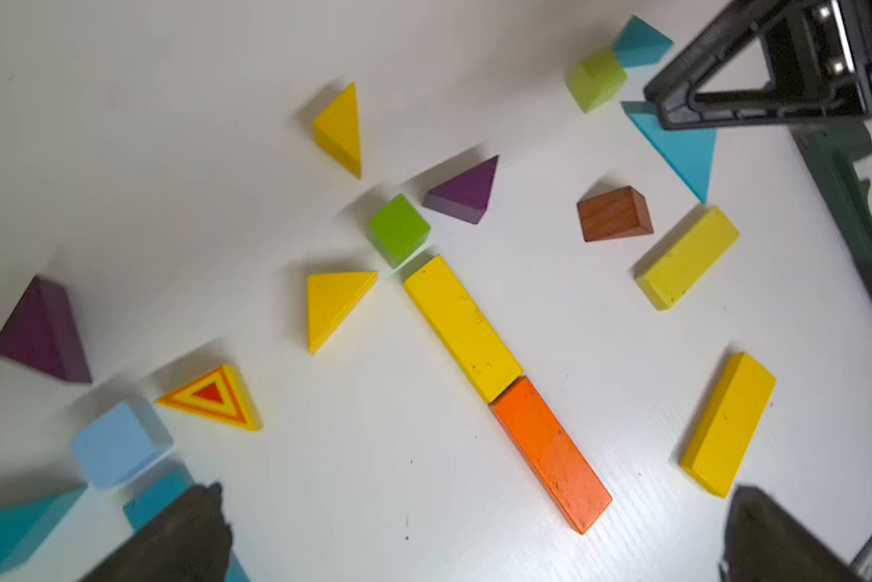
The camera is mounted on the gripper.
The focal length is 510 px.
The axial distance from the jaws to the yellow bar at column 449, row 309 is 8.2 inches.
The forward distance from the fingertips along the gripper's axis to the striped triangle at column 215, row 398 is 5.6 inches.
Aligning the TCP with the striped triangle at column 215, row 398 requires a shift to the left.
The sideways correction needed to align the end effector with the yellow bar at column 449, row 309 is 0.7 inches to the left.
